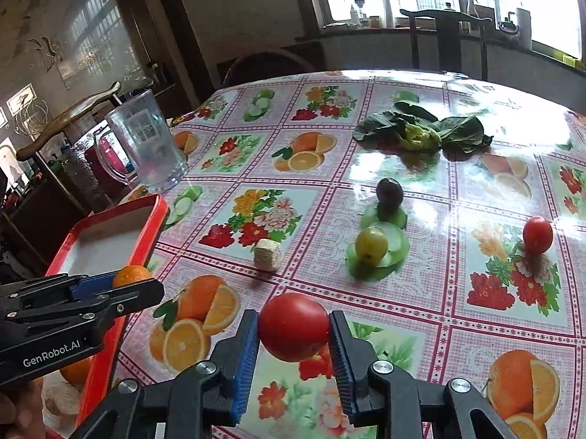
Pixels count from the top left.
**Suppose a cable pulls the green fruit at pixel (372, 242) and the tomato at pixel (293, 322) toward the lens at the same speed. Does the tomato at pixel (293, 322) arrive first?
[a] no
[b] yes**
[b]

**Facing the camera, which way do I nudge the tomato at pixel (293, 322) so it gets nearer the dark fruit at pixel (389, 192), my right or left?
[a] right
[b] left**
[b]

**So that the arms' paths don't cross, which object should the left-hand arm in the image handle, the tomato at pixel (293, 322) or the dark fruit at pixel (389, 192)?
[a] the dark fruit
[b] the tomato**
[b]

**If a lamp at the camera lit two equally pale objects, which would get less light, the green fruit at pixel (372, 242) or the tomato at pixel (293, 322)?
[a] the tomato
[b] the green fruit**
[b]

